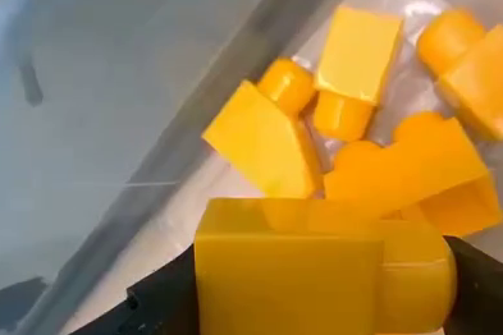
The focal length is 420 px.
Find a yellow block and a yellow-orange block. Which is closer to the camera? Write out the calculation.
Yellow block: pixel (364, 40), depth ≈ 18.2 cm
Yellow-orange block: pixel (497, 83), depth ≈ 16.1 cm
Compare the depths: 16.1 < 18.2
Answer: yellow-orange block
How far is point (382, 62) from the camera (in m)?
0.180
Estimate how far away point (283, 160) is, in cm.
20.6
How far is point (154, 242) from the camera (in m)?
0.268
